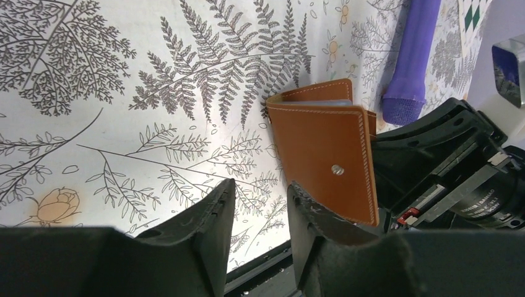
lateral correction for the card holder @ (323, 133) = Right
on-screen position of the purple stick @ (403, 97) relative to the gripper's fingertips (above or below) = Above
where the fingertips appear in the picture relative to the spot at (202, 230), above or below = Above
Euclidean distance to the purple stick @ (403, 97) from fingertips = 251 millimetres
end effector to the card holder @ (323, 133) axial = 45 millimetres
